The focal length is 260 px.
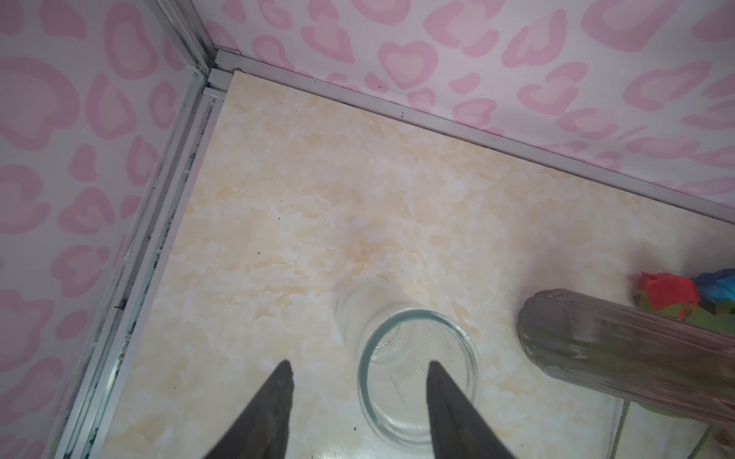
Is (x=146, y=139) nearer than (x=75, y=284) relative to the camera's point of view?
No

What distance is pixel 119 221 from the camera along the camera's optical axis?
33.9 cm

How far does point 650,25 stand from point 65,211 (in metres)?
0.589

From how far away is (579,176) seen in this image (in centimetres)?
38.8

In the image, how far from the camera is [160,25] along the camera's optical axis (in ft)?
1.050

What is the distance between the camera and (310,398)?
12.19 inches

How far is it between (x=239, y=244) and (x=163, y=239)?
0.323 feet

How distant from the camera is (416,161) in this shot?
36.6cm

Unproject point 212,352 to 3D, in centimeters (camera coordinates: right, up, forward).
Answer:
(-17.3, -13.8, 30.7)

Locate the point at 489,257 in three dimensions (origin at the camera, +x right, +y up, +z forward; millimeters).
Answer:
(182, -37, 354)

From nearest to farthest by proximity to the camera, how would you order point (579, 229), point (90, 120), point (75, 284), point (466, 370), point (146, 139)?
point (466, 370) → point (90, 120) → point (75, 284) → point (146, 139) → point (579, 229)

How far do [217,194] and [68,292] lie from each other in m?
0.193

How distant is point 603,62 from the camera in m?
0.262

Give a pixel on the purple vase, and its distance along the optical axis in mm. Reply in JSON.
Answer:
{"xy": [621, 349], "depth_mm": 230}

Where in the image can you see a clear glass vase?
(418, 370)

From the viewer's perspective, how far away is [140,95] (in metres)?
0.323

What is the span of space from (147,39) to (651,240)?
73.2 centimetres

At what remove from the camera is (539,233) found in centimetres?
36.6
